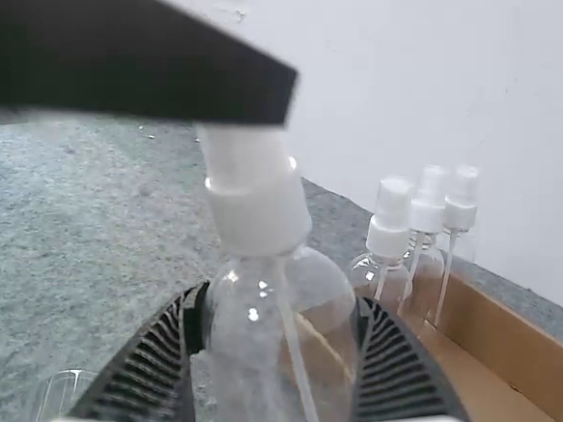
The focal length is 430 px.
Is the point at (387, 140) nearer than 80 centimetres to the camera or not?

Yes

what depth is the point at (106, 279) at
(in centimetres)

35.4

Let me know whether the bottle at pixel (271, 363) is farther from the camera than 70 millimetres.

Yes

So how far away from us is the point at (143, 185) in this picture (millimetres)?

511

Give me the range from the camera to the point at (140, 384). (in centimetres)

8.8

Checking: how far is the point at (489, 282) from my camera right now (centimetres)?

45.6

